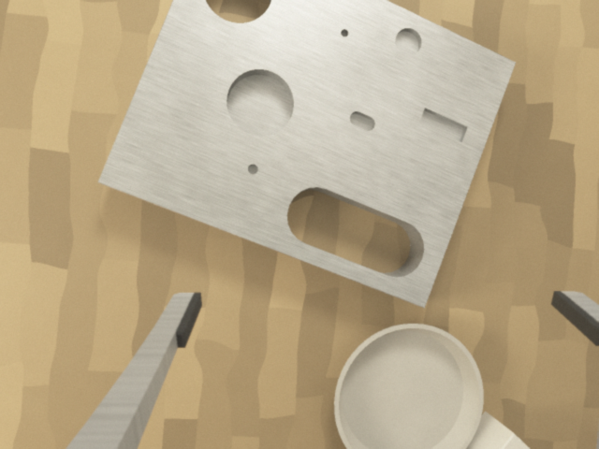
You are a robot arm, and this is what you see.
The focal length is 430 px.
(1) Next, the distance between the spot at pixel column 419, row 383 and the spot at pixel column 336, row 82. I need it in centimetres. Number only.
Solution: 21
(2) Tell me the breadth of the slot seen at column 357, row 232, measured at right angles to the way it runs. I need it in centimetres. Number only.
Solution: 4
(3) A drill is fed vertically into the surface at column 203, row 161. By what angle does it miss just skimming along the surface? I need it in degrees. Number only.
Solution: 90
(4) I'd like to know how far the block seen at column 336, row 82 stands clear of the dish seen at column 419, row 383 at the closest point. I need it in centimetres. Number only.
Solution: 1
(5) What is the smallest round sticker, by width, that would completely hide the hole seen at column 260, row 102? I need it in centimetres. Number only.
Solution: 4
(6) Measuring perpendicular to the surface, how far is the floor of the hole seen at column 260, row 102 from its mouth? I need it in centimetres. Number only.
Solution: 1
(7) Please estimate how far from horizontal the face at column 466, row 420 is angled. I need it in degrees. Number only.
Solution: 65
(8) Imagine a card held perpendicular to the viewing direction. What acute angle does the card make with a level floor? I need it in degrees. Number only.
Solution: 8
